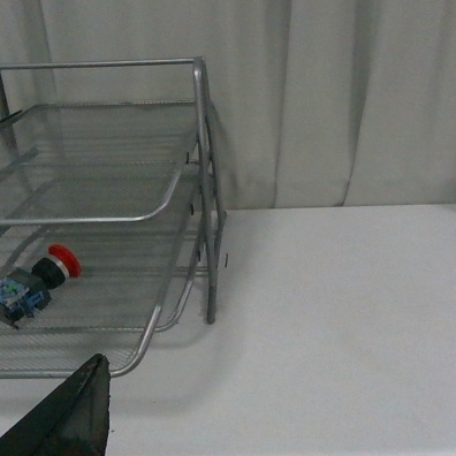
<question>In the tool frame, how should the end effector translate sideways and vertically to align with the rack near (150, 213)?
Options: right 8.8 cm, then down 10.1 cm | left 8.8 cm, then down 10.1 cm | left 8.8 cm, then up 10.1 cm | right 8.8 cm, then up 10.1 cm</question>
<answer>left 8.8 cm, then down 10.1 cm</answer>
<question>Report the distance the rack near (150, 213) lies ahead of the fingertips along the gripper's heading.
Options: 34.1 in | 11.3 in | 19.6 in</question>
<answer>11.3 in</answer>
